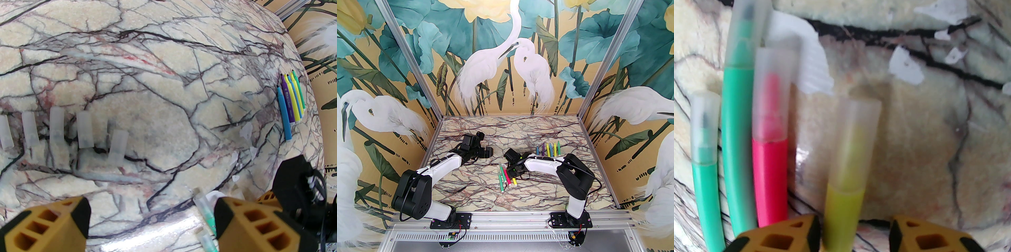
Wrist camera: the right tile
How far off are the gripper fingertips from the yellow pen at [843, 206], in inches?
The fingertips are 0.5 inches from the yellow pen at [843, 206].
